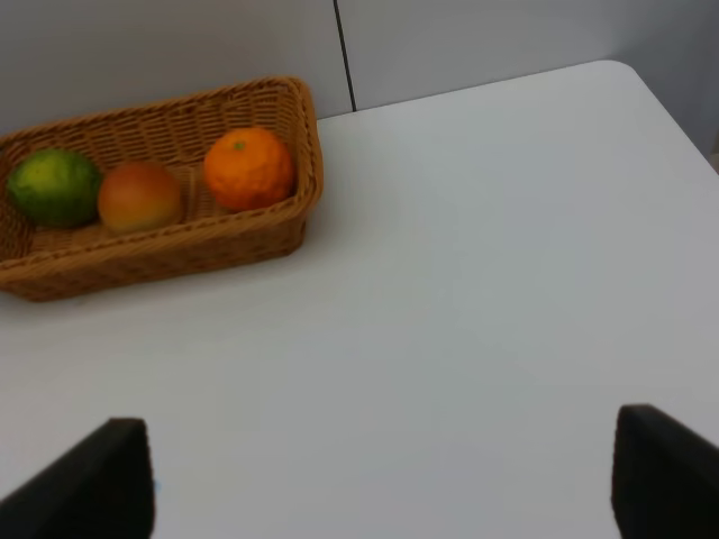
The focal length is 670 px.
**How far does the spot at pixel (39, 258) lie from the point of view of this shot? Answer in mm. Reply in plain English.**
From the lens, the spot at pixel (39, 258) is about 481 mm away.

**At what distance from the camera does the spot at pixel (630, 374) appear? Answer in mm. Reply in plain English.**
The camera's distance to the spot at pixel (630, 374) comes out to 426 mm.

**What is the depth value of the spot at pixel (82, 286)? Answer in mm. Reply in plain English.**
Seen from the camera, the spot at pixel (82, 286) lies at a depth of 528 mm.

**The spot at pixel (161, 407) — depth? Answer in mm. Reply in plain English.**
From the viewpoint of this photo, the spot at pixel (161, 407) is 459 mm away.

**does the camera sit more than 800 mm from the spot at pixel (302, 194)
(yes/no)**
no

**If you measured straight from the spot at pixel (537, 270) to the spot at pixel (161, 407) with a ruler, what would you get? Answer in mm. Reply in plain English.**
The spot at pixel (537, 270) and the spot at pixel (161, 407) sit about 282 mm from each other.

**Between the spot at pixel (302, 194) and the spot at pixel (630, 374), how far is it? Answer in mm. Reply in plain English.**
Straight-line distance, the spot at pixel (630, 374) to the spot at pixel (302, 194): 251 mm.

